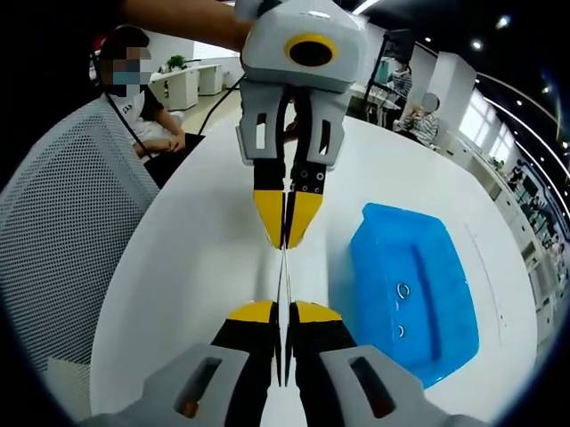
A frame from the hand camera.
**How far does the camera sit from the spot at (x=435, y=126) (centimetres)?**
about 137.7 centimetres

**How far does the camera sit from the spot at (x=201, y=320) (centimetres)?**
about 12.3 centimetres

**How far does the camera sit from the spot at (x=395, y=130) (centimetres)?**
about 176.4 centimetres

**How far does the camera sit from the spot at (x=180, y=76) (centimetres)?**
about 203.1 centimetres

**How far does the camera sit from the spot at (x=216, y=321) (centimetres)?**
about 12.5 centimetres

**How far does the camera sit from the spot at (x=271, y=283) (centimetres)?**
about 15.6 centimetres

